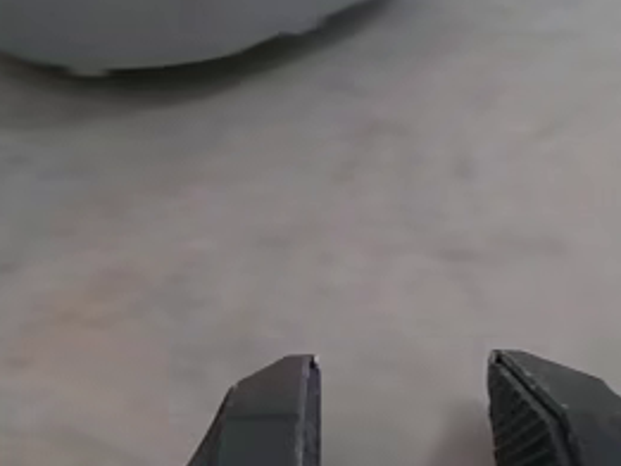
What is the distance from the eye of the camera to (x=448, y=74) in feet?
0.481

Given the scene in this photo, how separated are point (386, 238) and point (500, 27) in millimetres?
51

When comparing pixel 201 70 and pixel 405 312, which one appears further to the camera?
pixel 201 70

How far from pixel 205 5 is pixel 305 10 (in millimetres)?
17

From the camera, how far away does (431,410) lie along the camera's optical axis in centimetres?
10.5

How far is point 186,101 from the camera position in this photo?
0.148 metres

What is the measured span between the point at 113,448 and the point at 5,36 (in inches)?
2.97

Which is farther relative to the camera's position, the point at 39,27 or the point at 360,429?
the point at 39,27

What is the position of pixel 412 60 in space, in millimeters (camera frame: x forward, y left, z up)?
(150, -16, 27)

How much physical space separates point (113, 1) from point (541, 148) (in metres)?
0.066

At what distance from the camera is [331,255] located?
122 millimetres

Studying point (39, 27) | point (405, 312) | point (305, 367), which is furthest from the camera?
point (39, 27)

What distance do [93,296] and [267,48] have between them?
0.186 ft

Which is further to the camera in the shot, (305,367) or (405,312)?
(405,312)

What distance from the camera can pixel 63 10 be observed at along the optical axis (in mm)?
140

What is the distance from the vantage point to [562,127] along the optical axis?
13.6cm

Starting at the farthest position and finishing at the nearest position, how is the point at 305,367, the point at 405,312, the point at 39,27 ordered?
1. the point at 39,27
2. the point at 405,312
3. the point at 305,367

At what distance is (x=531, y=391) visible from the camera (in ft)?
0.282

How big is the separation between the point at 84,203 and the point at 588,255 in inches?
2.73

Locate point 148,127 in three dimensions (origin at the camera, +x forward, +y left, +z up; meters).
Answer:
(0.144, 0.025, 0.016)

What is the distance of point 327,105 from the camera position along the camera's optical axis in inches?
5.67

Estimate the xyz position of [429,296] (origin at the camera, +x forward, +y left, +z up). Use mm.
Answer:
(116, -15, -8)

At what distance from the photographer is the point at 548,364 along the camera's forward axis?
0.305 ft
